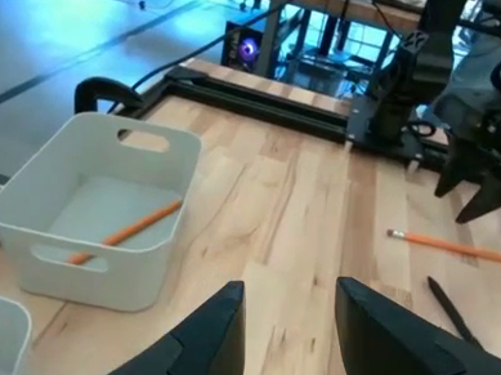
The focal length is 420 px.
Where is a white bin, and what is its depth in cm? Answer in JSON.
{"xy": [93, 183], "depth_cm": 47.9}
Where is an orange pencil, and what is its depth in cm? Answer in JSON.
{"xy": [119, 237], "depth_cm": 41.5}
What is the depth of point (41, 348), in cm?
31.9
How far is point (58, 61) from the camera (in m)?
2.665
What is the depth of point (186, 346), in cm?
6.9
